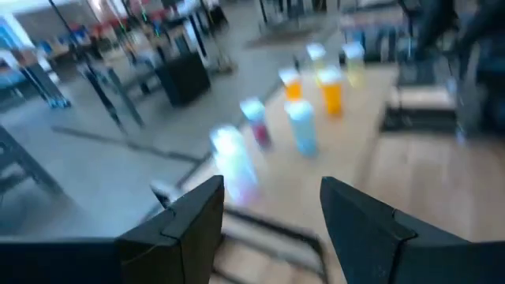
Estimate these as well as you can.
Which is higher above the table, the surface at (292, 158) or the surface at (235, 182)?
surface at (235, 182)

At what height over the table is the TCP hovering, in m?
0.122

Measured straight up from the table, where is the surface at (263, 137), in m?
0.020

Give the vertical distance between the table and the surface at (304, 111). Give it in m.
0.059

